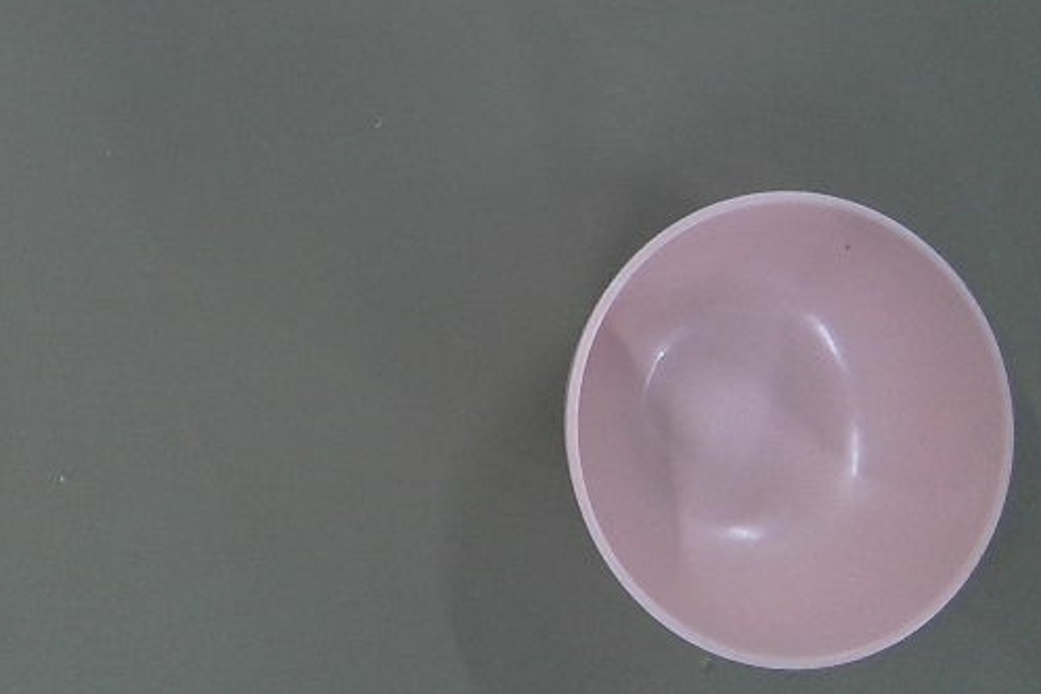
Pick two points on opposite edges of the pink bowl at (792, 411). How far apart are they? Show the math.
Real span ≈ 13.7 cm
Edges: (788, 193), (788, 667)
Apparent span = 667 − 193 = 474 px
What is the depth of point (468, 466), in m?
0.322
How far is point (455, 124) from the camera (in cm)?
32.8
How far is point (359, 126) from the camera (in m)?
0.324
